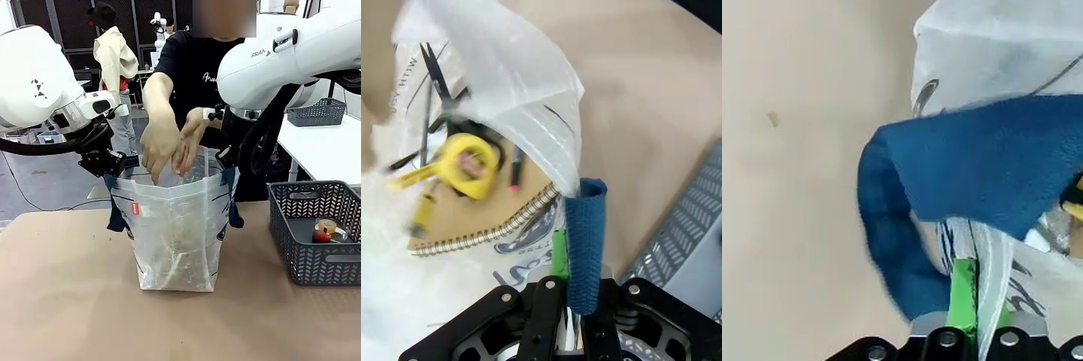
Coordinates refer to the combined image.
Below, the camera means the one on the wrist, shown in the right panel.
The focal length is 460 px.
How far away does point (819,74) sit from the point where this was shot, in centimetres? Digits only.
38.4
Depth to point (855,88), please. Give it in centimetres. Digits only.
38.5
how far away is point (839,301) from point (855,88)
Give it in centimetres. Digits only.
18.4
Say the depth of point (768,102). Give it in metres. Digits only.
0.384
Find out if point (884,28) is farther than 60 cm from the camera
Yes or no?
No.
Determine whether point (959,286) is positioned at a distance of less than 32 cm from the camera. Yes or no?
Yes.
